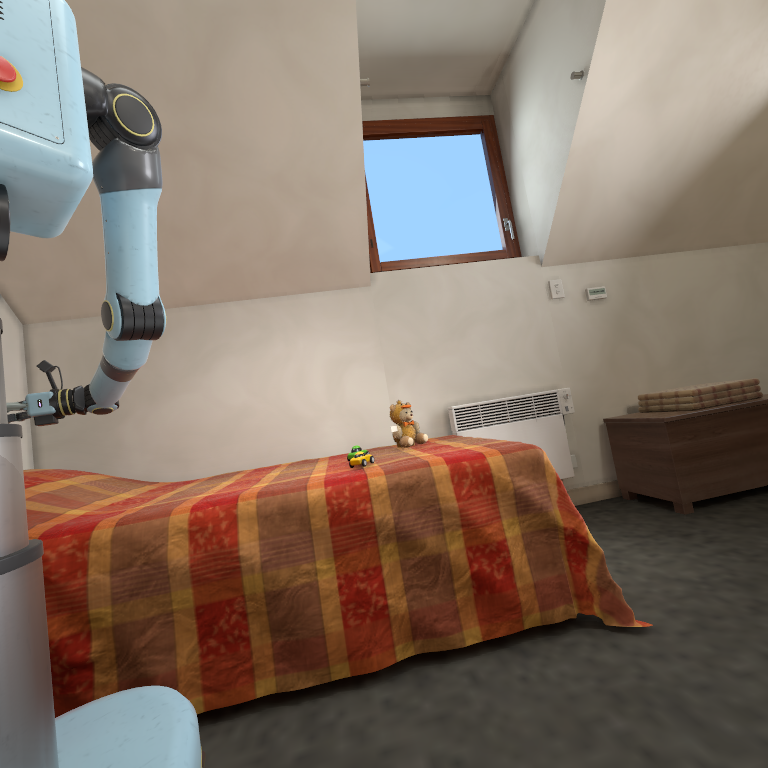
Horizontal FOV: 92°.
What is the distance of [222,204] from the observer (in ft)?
5.38

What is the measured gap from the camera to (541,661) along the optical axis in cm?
90.4

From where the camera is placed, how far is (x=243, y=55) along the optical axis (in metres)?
1.36

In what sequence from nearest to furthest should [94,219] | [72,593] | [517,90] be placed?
[72,593] < [94,219] < [517,90]

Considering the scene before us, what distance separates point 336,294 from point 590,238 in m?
1.47

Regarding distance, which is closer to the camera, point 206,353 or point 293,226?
point 293,226

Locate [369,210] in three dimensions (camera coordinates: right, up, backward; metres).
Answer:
(-0.087, 1.039, -2.221)

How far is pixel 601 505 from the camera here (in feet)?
6.43

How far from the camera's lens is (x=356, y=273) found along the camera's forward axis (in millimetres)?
1953

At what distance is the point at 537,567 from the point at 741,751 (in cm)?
44.5

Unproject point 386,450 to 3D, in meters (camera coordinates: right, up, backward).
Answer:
(0.011, -0.286, -1.596)

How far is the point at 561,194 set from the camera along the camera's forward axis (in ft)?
6.29

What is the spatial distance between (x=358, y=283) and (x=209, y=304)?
772 mm

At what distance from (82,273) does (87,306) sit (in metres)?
0.17

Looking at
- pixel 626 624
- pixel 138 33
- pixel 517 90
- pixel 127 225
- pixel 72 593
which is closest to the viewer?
pixel 127 225

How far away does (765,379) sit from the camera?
2269 millimetres

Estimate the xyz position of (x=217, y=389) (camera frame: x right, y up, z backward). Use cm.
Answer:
(-83.3, -2.8, -185.6)

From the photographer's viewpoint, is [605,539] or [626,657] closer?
[626,657]

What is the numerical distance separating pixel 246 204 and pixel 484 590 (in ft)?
5.73

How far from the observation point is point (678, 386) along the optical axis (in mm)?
2188

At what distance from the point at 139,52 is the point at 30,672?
179.8cm

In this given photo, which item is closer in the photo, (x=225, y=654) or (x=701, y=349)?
(x=225, y=654)

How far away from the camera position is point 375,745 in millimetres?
747
